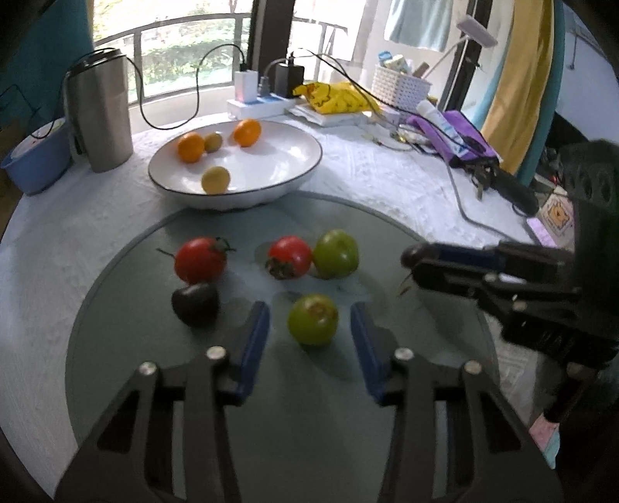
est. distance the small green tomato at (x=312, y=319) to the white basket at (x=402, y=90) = 46.5 centimetres
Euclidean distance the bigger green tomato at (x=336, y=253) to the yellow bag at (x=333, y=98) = 30.2 centimetres
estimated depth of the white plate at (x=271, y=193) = 17.4 centimetres
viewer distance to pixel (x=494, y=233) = 22.9 centimetres
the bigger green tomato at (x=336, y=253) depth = 14.2 centimetres
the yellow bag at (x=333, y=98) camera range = 32.1 centimetres
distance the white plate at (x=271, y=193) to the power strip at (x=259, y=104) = 26.4 centimetres
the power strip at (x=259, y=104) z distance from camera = 33.8 centimetres
